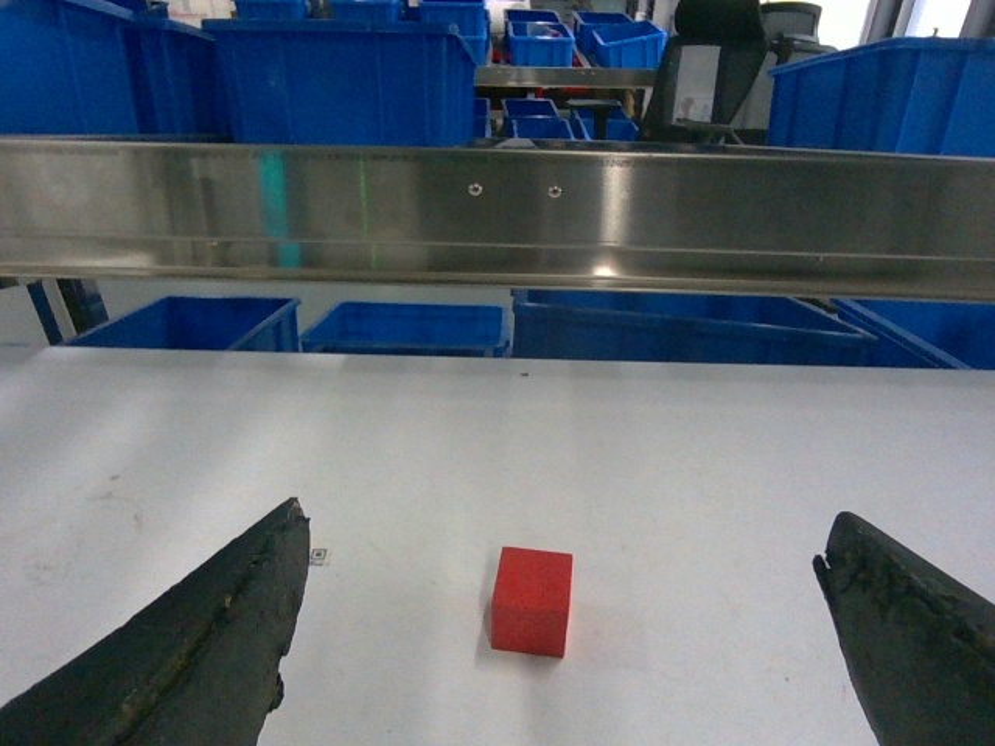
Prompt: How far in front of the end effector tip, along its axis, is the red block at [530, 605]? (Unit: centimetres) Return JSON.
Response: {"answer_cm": 11.7}

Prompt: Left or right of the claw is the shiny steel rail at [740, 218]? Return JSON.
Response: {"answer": "right"}

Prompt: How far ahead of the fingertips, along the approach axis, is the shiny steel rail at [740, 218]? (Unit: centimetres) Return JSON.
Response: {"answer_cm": 38.1}

